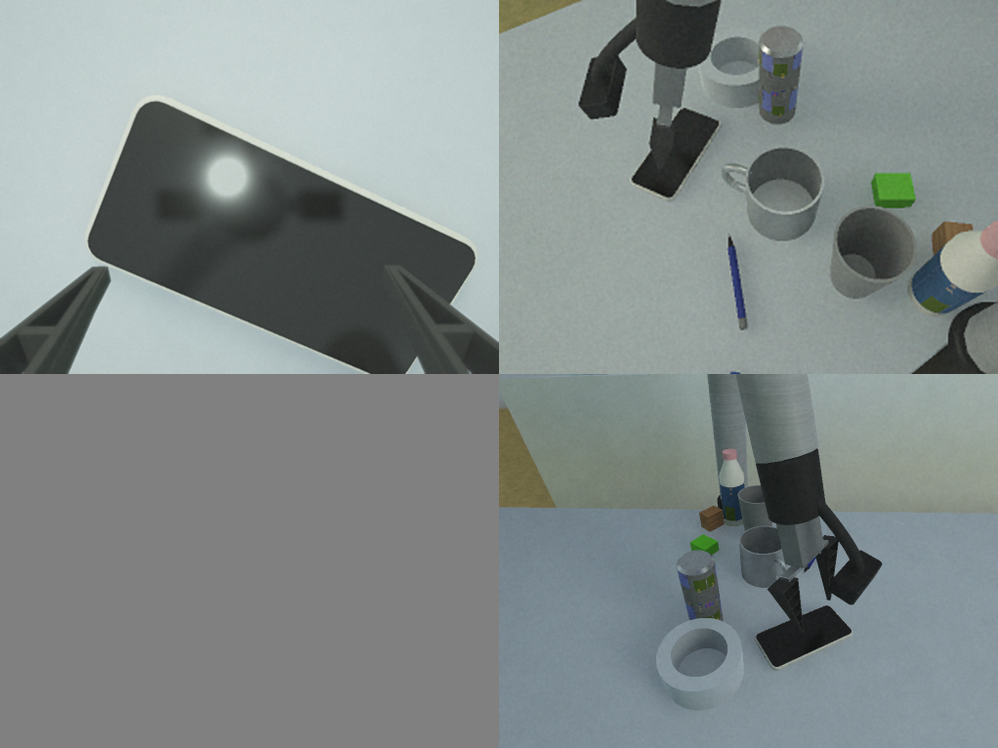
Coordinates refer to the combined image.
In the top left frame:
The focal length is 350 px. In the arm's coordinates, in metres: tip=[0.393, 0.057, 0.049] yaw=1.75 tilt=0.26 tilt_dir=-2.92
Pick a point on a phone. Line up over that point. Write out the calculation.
Phone: pixel (266, 237)
Where the gripper would land: (247, 227)
Offset right in the picture ≈ 0.008 m
Offset up in the picture ≈ -0.003 m
Picture right, in the arm's axes = (cos(yaw), sin(yaw)) = (cos(1.75), sin(1.75)) = (-0.178, 0.984)
Picture up, in the arm's axes = (-sin(yaw), cos(yaw)) = (-0.984, -0.178)
Move = offset right * picture right + offset up * picture up = 0.008 * (-0.178, 0.984) + (-0.003) * (-0.984, -0.178) = (0.002, 0.008) m
Goal = tip + move = (0.393, 0.057) + (0.002, 0.008) = (0.395, 0.065) m
Distance to move = sqrt(0.002^2 + 0.008^2) = 0.008 m
Lined up to begin with (within 0.02 m)? 0.008 < 0.02, so yes
